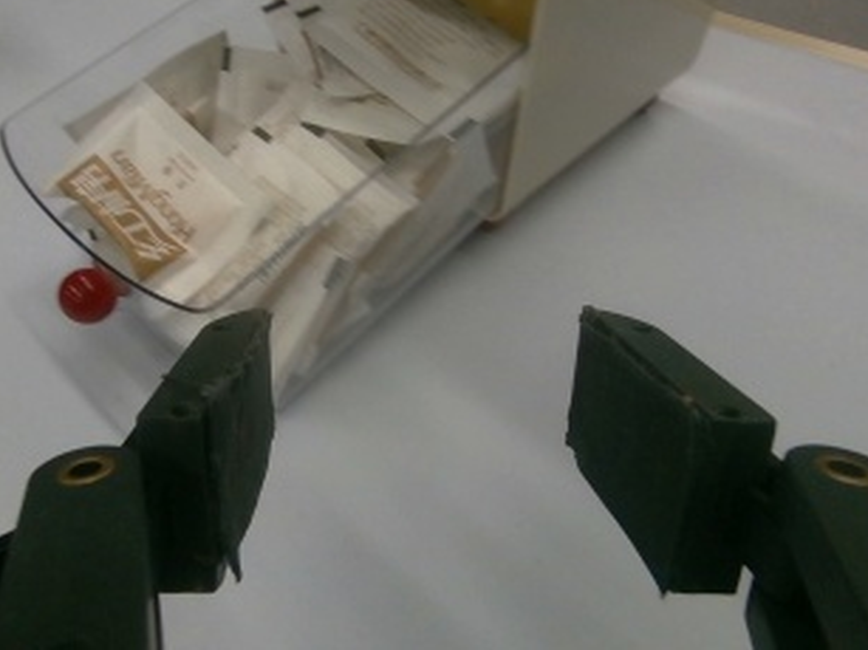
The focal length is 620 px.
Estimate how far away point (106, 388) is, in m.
0.201
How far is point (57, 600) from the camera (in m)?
0.049
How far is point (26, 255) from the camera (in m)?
0.245
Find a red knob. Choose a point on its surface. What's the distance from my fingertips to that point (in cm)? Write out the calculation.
Where the fingertips would meet: pixel (415, 346), depth ≈ 11.2 cm
Red knob: pixel (86, 289), depth ≈ 18.1 cm
Ahead = object depth − fingertip depth = 18.1 − 11.2 = 6.9 cm
Right of the fingertips ≈ -9.2 cm
Down from the fingertips ≈ -1.3 cm
Distance = √(ahead² + right² + down²) = √(6.9² + (-9.2)² + (-1.3)²) = 11.6 cm
